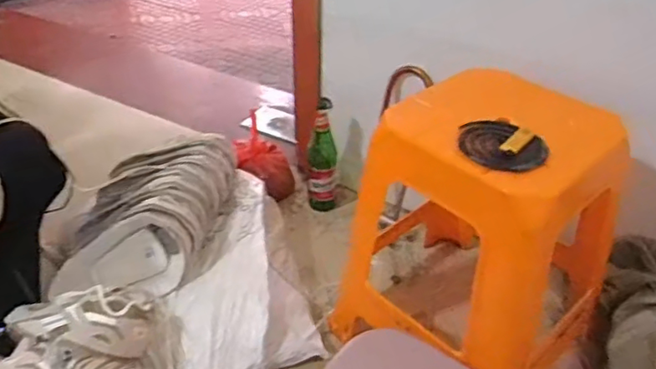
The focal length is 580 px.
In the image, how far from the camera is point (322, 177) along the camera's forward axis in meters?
1.420

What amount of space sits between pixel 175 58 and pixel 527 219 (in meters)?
1.880

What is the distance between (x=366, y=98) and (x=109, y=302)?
76.4 centimetres

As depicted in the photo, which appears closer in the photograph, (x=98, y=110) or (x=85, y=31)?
(x=98, y=110)

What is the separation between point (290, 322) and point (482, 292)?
0.431 m

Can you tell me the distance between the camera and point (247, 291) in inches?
43.33

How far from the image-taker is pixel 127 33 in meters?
2.512

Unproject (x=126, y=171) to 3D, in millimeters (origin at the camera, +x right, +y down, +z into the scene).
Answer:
(-425, -27, 1224)

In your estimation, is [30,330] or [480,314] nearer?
[480,314]

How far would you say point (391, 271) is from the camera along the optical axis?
131.8 cm

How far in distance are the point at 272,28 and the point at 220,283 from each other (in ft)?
5.240

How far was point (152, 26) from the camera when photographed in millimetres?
2577

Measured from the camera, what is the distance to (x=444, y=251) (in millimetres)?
1358

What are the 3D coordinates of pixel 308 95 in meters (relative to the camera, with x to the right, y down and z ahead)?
(-0.048, -0.222, 1.441)

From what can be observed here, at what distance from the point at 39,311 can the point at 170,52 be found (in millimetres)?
1593

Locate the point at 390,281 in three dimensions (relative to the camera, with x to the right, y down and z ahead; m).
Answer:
(0.138, 0.213, 1.299)

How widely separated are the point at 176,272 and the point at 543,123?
2.413ft

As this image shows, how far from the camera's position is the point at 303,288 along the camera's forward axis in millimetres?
1247

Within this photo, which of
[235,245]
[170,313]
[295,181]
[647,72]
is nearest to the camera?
[170,313]

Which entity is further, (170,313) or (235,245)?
(235,245)

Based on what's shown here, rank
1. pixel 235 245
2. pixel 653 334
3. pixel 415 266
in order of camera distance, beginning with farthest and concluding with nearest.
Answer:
pixel 415 266 → pixel 235 245 → pixel 653 334

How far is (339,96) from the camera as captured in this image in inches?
55.19

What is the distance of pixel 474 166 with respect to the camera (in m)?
0.787
